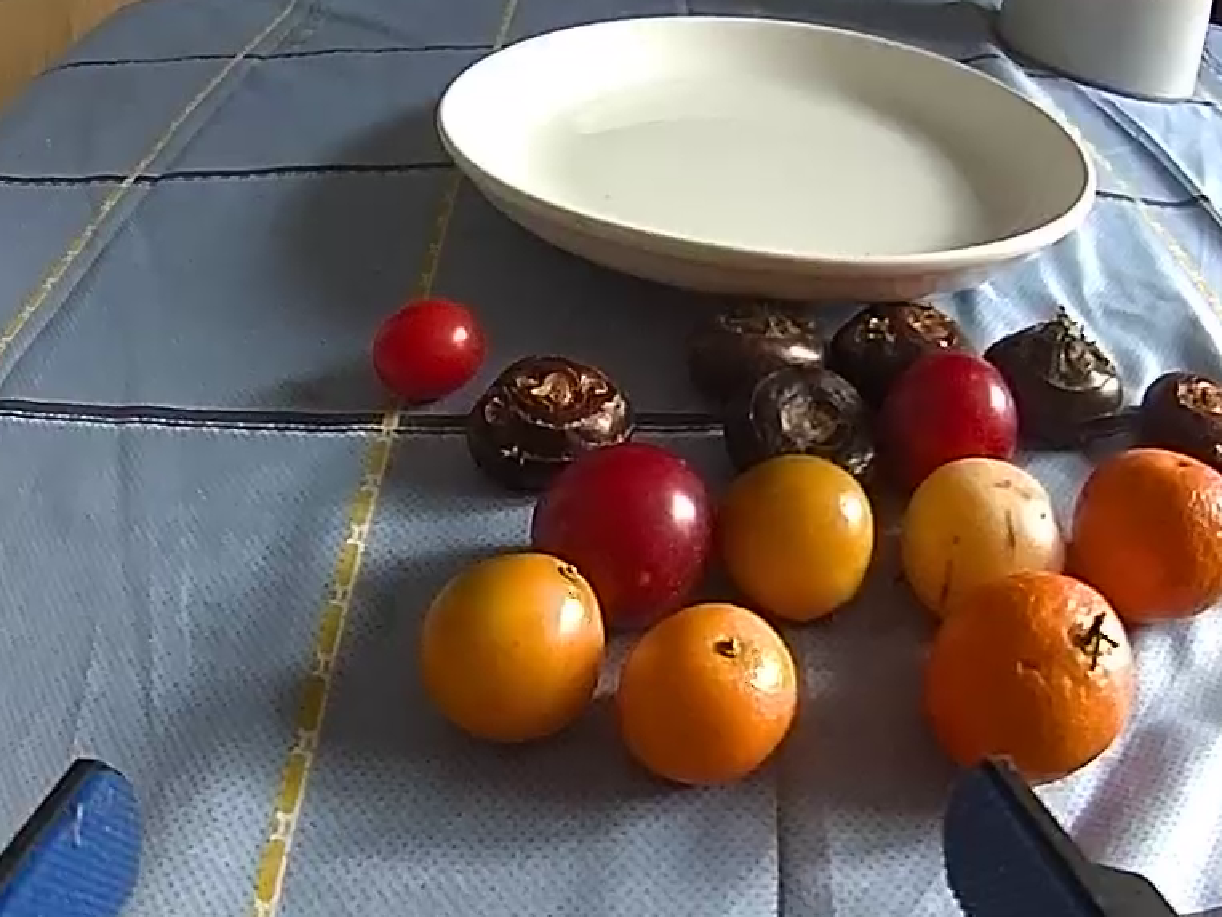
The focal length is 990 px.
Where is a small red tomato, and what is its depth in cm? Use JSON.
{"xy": [434, 341], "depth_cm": 27.9}
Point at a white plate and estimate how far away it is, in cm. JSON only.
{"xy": [709, 154], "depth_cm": 38.4}
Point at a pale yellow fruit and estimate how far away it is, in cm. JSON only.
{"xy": [984, 522], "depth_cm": 20.9}
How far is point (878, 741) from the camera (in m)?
0.200
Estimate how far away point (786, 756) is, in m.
0.200
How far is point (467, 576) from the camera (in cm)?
20.0
